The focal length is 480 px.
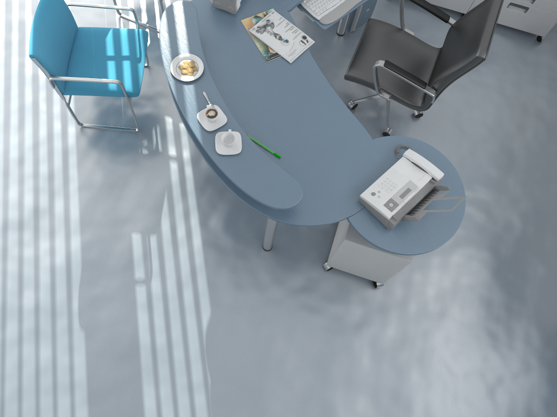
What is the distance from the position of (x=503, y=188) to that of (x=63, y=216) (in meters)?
2.85

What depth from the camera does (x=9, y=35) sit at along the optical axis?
11.0 feet

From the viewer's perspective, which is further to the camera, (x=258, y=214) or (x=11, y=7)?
(x=11, y=7)

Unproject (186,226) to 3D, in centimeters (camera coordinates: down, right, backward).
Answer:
(11, -57, -298)

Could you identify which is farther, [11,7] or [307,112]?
[11,7]

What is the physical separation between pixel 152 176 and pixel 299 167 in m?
1.17

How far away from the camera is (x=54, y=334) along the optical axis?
270 cm

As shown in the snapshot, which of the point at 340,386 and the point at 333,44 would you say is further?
the point at 333,44

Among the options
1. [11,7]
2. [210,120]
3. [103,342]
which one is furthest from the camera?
[11,7]

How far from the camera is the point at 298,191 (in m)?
2.14

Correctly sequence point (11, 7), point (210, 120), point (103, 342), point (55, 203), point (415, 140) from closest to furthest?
point (210, 120) < point (415, 140) < point (103, 342) < point (55, 203) < point (11, 7)

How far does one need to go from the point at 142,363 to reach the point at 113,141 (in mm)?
1418

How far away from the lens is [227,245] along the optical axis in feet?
9.70

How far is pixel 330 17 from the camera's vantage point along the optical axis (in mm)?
2745

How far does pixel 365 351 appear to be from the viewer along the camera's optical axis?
9.18 ft

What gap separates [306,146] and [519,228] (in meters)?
1.69

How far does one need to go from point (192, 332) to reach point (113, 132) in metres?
1.40

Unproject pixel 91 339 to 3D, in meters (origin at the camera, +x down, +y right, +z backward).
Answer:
(0.73, -1.05, -2.71)

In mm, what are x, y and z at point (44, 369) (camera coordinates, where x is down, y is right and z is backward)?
(881, -1278, -2634)

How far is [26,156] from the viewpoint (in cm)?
306

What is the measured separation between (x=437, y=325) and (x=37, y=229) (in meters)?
2.47

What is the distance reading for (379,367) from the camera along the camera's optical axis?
2.77 metres

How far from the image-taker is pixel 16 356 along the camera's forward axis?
104 inches
